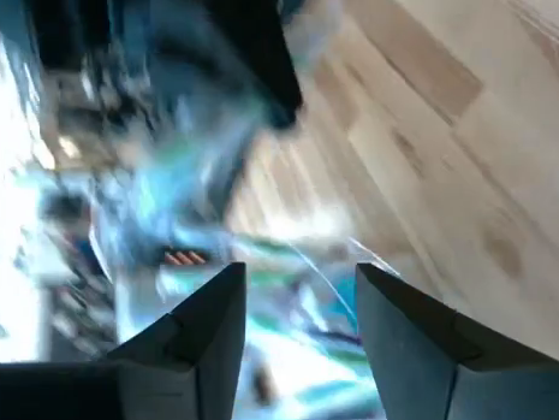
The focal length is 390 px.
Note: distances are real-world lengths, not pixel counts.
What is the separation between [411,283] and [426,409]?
30.6cm

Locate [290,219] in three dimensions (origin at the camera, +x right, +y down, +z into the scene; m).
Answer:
(0.016, 0.015, 0.591)

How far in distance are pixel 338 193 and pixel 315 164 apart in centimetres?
6.6

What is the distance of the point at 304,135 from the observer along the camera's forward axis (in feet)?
1.780

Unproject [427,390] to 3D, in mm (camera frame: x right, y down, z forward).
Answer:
(26, 31, 67)

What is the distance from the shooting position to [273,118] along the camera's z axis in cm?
16.9

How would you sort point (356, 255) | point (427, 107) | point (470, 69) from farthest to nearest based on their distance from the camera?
point (356, 255) > point (427, 107) > point (470, 69)

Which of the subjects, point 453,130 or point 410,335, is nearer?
point 410,335

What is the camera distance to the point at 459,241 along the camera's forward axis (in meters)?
0.306

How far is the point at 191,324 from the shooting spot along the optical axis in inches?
2.68

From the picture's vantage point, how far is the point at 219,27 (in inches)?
6.34

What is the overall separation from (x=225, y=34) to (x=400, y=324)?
13.5 centimetres

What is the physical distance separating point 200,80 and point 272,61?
0.045 metres

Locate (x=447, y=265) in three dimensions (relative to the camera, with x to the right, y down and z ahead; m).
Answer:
(0.137, 0.045, 0.318)

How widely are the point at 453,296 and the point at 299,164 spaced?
0.298 metres

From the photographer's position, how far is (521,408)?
46 millimetres

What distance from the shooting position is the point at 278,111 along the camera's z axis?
164 mm

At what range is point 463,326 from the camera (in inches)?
2.70

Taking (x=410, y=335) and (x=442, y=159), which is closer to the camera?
(x=410, y=335)

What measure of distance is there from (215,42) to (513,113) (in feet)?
0.685

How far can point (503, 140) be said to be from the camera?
0.891ft

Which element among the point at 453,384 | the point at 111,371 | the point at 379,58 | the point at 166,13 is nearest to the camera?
the point at 111,371

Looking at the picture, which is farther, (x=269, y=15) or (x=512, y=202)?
(x=512, y=202)
